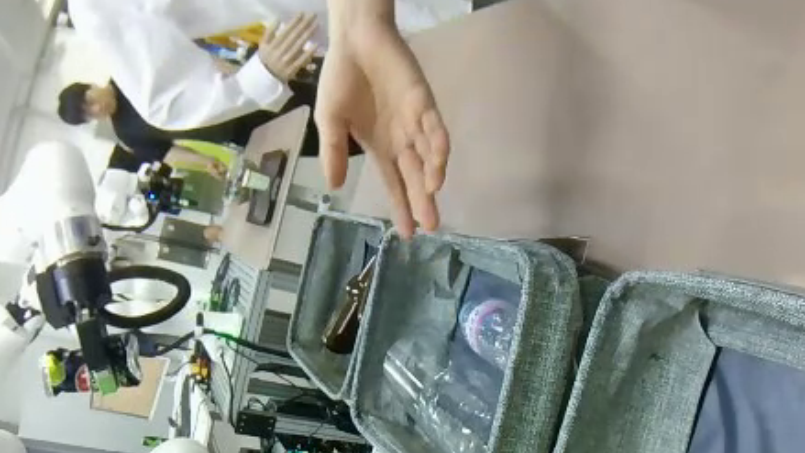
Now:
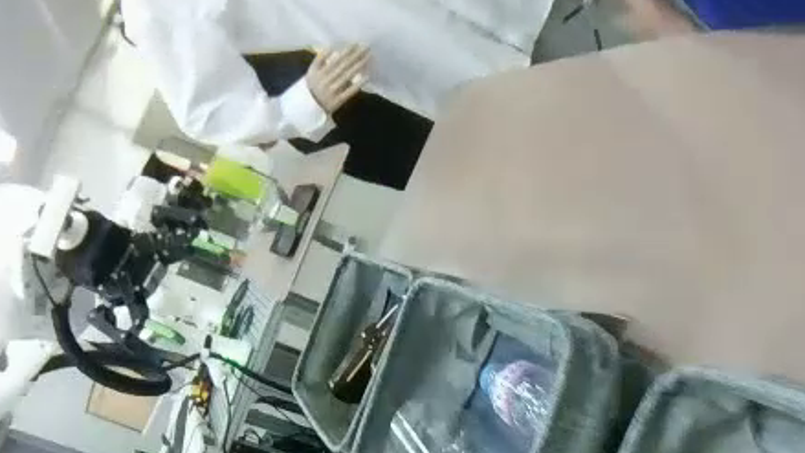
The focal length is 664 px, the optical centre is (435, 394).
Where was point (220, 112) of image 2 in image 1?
[181, 98]
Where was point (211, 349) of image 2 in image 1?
[204, 326]
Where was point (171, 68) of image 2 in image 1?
[126, 64]
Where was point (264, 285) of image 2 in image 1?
[246, 255]
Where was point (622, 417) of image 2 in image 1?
[585, 326]
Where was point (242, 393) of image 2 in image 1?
[241, 363]
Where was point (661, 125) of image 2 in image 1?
[594, 57]
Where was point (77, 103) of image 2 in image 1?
[34, 108]
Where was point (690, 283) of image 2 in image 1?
[634, 199]
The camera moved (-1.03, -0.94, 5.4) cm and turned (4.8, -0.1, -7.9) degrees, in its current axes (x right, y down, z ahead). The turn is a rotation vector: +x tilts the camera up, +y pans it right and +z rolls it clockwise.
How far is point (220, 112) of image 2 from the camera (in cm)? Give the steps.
In image 1: (181, 98)
Lens distortion: too large to triangulate
Depth by eye ≈ 103.9 cm
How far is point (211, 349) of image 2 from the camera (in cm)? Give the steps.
In image 1: (204, 326)
Lens distortion: too large to triangulate
Depth by eye ≈ 235.1 cm
